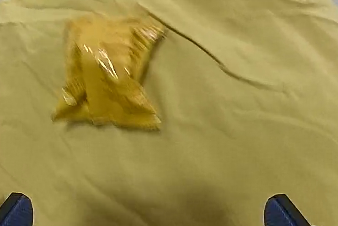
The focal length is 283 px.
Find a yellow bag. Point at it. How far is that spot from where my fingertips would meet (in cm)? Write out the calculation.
Where the fingertips would meet: pixel (148, 194), depth ≈ 12.9 cm
Yellow bag: pixel (108, 74), depth ≈ 18.7 cm
Ahead = object depth - fingertip depth = 18.7 - 12.9 = 5.8 cm
Right of the fingertips ≈ -2.6 cm
Down from the fingertips ≈ -6.4 cm
Straight-line distance = sqrt(ahead^2 + right^2 + down^2) = sqrt(5.8^2 + (-2.6)^2 + (-6.4)^2) = 9.0 cm
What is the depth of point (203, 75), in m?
0.203
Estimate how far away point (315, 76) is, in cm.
18.5
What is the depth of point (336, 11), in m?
0.193
